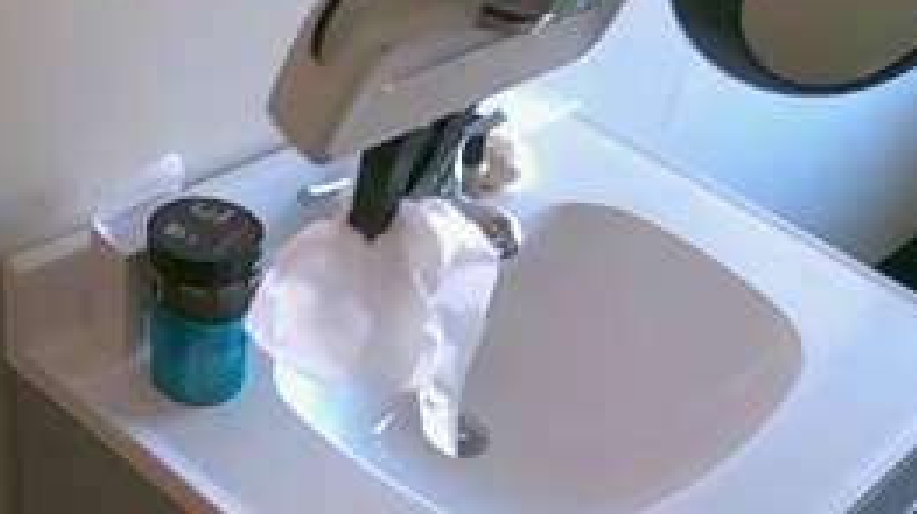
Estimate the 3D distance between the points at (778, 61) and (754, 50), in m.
0.009
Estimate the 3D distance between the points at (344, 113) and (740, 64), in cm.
16.5
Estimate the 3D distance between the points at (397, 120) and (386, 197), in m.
0.09
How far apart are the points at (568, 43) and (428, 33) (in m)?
0.13
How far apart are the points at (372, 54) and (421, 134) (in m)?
0.11
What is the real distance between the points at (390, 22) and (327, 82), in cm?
3.6
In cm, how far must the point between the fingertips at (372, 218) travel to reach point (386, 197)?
3.5
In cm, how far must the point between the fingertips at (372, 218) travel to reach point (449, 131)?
7.2
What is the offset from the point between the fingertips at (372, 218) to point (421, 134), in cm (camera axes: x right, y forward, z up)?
2.2, -7.1, 2.8
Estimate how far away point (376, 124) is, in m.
0.60
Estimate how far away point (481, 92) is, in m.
0.65
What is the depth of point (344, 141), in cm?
59.2
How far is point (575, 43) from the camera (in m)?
0.68
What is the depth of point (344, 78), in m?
0.56
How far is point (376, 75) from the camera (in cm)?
56.5
